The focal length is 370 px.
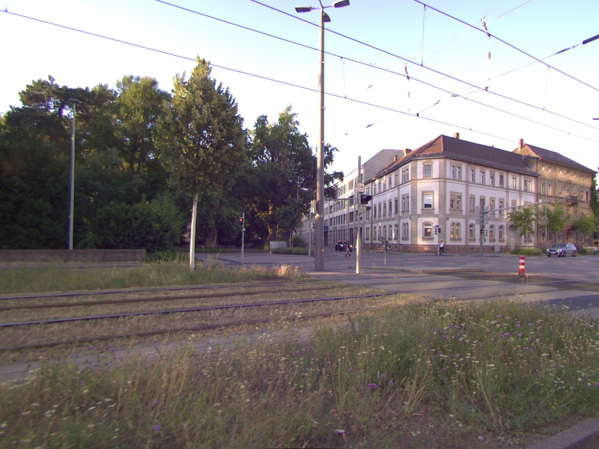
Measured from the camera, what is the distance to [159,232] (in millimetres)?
24303

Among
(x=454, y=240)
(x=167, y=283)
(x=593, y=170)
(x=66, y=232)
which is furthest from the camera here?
(x=593, y=170)

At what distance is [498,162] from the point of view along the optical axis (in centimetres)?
5476

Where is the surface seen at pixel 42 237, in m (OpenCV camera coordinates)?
(-14.82, 0.73, 21.45)

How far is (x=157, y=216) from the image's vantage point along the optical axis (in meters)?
25.1

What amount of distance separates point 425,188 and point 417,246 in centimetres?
728

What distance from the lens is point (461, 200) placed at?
162ft

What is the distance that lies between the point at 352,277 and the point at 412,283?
94.3 inches

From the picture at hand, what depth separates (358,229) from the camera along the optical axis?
78.2 metres

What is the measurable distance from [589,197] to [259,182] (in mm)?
64644

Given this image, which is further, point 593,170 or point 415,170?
point 593,170

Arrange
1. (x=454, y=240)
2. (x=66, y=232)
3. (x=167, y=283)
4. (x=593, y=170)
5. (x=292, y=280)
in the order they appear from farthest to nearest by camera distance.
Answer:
(x=593, y=170)
(x=454, y=240)
(x=66, y=232)
(x=292, y=280)
(x=167, y=283)

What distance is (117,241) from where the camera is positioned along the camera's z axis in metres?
22.9

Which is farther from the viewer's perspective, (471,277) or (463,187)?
(463,187)

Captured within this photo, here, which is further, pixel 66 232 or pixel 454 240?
pixel 454 240

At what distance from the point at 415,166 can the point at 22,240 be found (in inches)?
1667

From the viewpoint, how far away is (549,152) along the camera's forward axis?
69.8m

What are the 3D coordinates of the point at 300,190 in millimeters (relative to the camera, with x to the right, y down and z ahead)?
(180, -4184, 47626)

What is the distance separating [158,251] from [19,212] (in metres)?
7.65

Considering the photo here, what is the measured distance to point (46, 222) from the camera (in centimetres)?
2150

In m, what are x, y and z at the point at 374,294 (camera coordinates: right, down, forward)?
(1.84, 1.65, 8.97)

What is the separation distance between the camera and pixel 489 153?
56.4 m

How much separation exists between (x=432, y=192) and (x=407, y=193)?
11.4 ft
